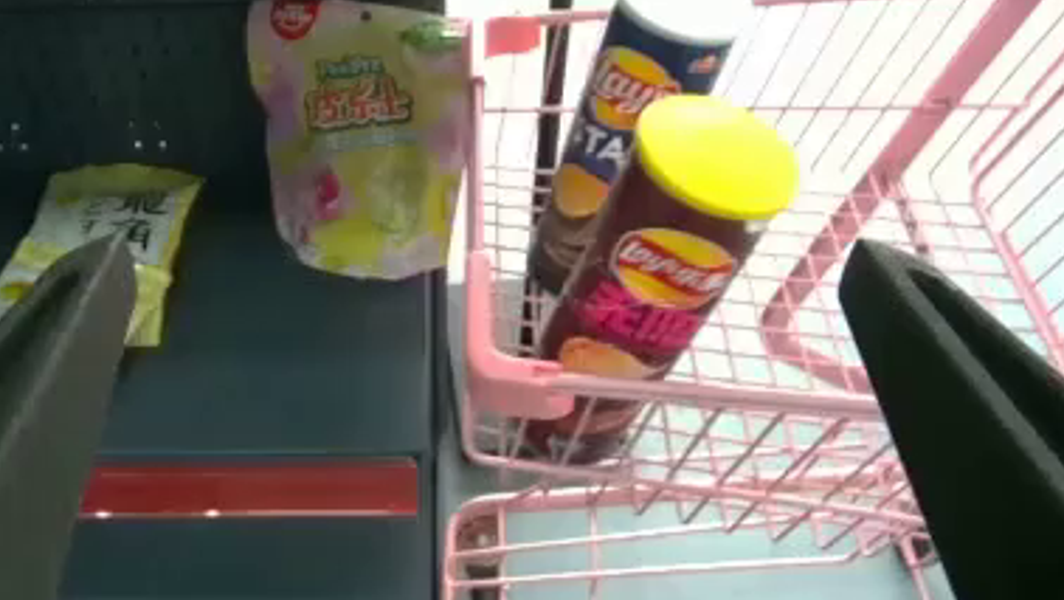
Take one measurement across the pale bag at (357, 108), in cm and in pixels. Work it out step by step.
Actual size ≈ 20.3 cm
Edge pixels: (357, 1), (357, 277)
Apparent size = 277 - 1 = 276 px
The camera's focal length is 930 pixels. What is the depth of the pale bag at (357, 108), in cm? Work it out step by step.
Depth = focal length × actual size / apparent size = 930 × 20.3 / 276 = 68.4 cm
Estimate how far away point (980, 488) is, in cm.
9.0
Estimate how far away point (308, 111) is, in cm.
67.4
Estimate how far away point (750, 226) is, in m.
0.36
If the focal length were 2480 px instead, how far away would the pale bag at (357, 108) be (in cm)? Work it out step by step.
Depth = focal length × actual size / apparent size = 2480 × 20.3 / 276 = 182.4 cm
